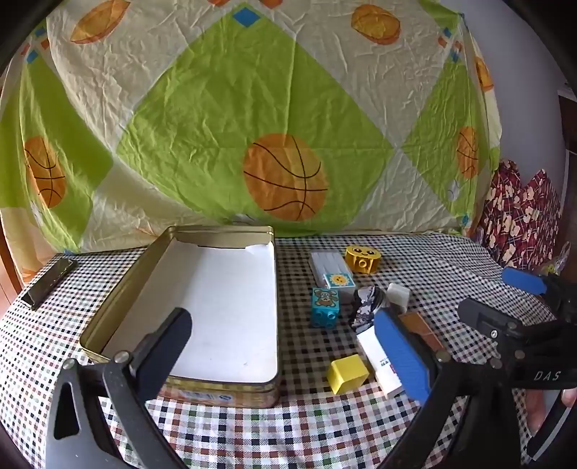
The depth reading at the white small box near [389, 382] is 15.1 cm.
